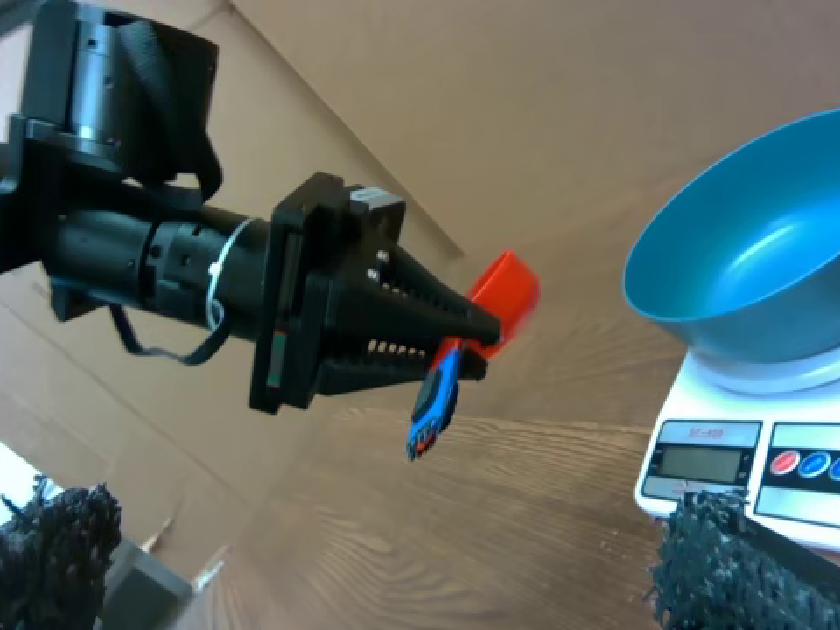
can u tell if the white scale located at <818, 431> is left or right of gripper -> Right.
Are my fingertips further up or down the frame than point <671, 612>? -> Up.
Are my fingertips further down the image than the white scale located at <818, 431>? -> Yes.
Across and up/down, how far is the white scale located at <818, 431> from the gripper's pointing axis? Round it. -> 22 centimeters to the right; 11 centimeters down.
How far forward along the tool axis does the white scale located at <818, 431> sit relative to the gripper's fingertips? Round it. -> 17 centimeters.
